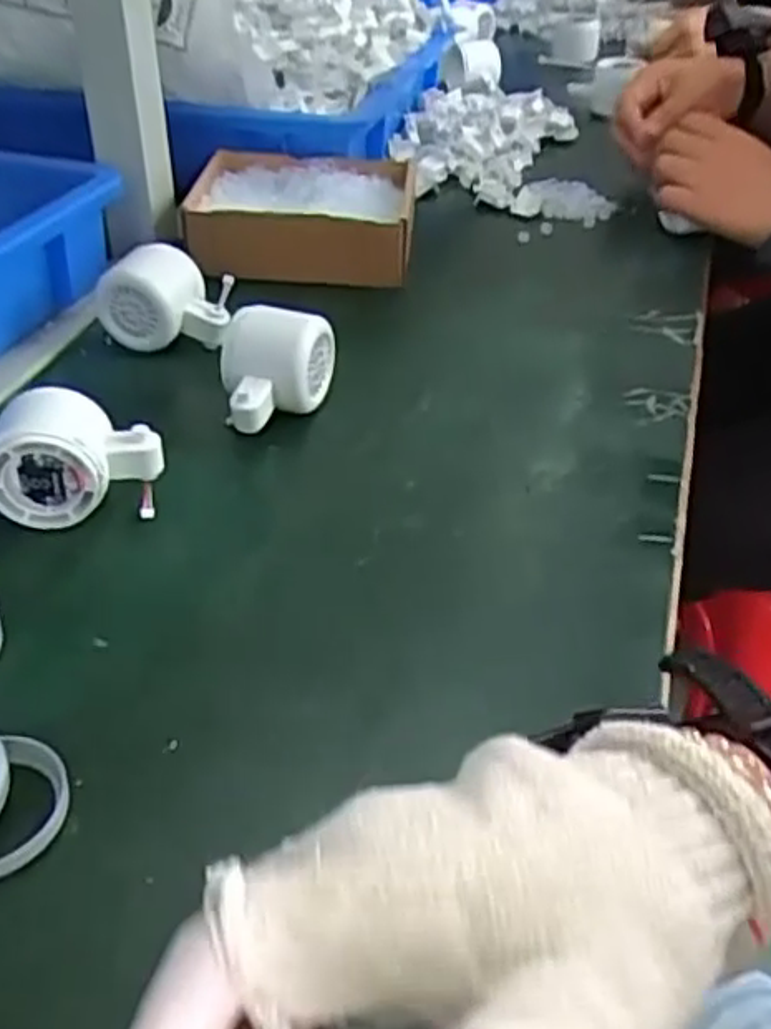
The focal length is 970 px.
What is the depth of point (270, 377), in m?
0.538
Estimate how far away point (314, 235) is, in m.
0.737
